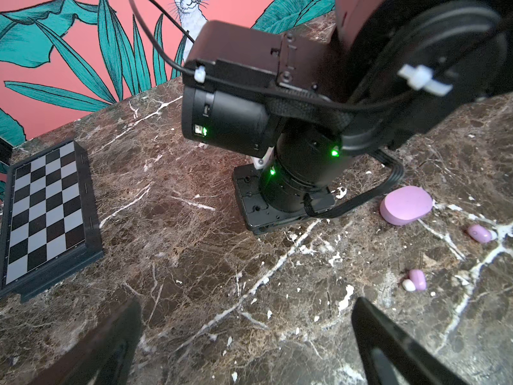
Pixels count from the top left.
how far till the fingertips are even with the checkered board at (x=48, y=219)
22.1 centimetres more.
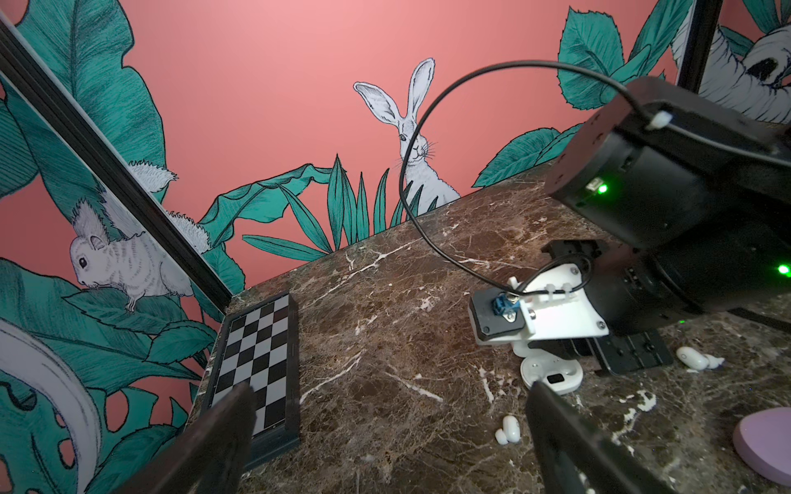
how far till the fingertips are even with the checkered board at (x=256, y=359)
24.0 centimetres more.
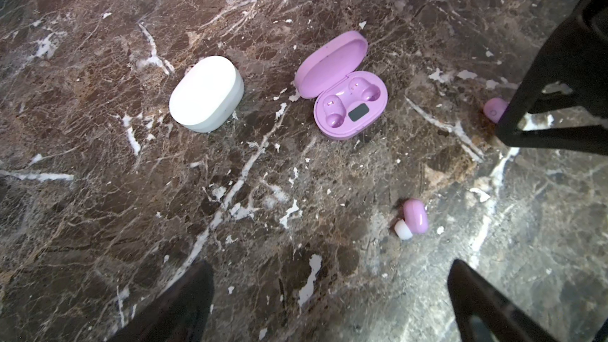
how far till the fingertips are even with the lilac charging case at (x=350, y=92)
11.9 centimetres more.
